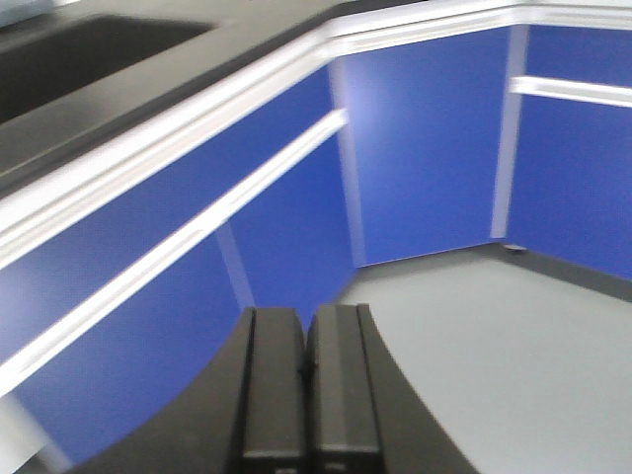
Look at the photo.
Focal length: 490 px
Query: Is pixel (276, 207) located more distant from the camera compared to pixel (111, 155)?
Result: yep
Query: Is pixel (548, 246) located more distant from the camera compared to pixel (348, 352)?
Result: yep
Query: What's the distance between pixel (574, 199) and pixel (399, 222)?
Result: approx. 15.4 in
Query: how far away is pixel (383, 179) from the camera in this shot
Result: approx. 44.0 in
